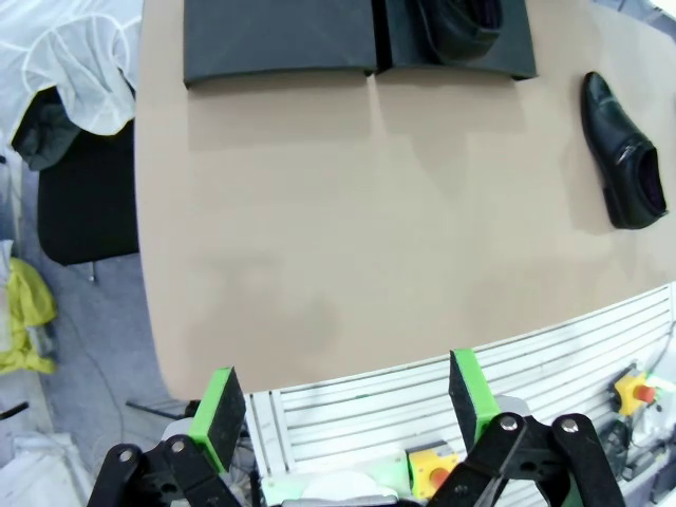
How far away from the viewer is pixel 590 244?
1.668 feet

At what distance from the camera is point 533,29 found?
0.503m

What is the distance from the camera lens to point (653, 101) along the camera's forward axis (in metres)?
0.557

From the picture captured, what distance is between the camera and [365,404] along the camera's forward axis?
0.585 m

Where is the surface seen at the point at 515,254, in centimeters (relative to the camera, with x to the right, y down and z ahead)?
(23.3, -0.9, 48.2)

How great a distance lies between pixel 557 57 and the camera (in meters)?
0.509

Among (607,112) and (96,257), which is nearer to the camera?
(607,112)

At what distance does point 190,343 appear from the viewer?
411 millimetres

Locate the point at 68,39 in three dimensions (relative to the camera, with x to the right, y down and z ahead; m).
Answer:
(-0.602, -0.483, 0.578)

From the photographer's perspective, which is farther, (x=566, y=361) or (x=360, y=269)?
(x=566, y=361)

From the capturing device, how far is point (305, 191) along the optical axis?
43.7 cm

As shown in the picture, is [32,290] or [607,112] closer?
[607,112]

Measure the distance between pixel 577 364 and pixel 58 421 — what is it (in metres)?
1.755

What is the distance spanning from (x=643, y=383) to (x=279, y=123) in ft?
2.847

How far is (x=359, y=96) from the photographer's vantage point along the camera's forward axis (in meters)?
0.450

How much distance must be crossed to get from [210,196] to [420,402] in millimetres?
456

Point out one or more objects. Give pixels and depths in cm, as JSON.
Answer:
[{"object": "mid-table shoe", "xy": [625, 154], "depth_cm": 45.1}, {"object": "stand", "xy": [276, 43], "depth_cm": 36.2}]

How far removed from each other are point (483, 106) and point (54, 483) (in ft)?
6.179
